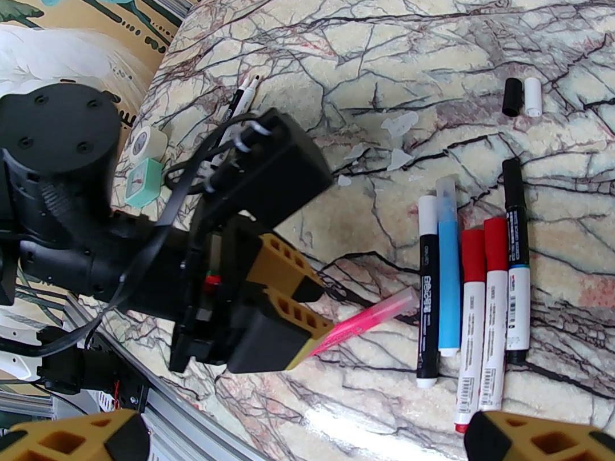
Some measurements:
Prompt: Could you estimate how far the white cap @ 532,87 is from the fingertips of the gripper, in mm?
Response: around 286 millimeters

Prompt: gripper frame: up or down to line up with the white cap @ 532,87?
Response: up

